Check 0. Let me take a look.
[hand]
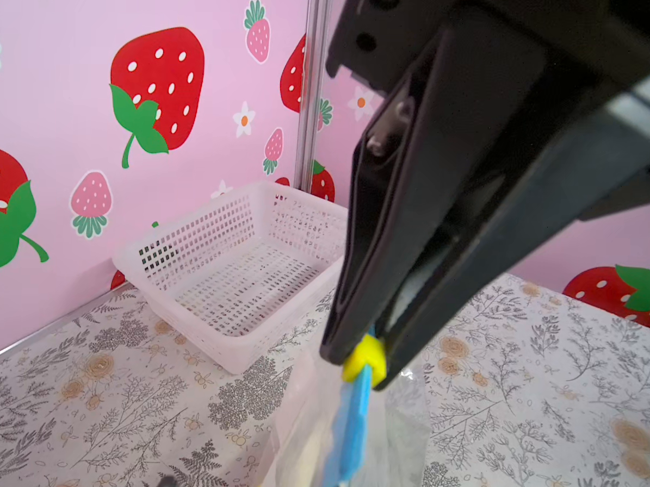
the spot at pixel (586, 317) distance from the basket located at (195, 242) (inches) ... 26
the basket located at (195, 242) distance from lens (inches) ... 24
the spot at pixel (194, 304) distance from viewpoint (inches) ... 22
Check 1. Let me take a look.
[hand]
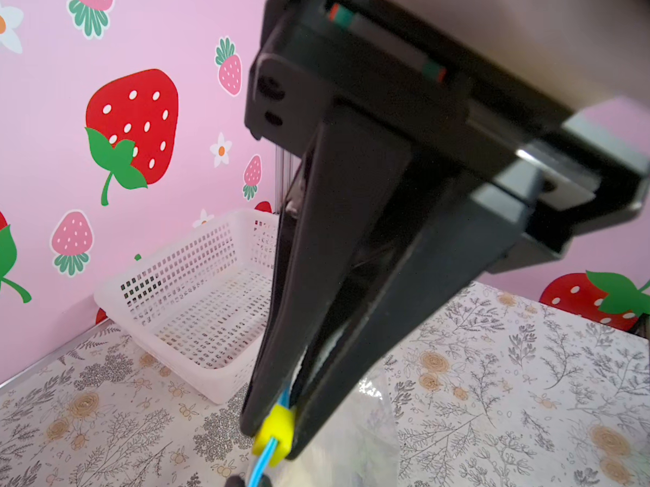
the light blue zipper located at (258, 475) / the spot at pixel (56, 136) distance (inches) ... 22
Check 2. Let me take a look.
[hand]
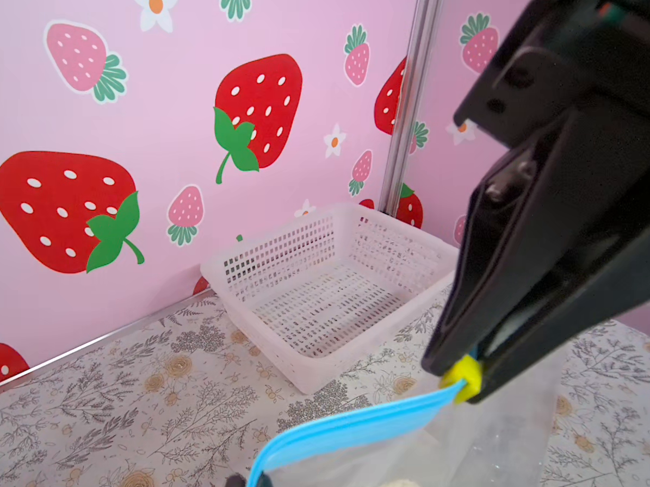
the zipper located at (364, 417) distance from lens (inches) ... 4
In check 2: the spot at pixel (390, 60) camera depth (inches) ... 33
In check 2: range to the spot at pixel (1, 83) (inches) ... 14
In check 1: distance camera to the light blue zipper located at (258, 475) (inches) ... 3
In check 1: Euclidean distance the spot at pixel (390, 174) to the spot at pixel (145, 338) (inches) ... 16
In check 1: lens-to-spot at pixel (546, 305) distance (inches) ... 29
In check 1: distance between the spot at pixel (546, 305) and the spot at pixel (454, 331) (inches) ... 8
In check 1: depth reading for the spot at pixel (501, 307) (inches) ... 28
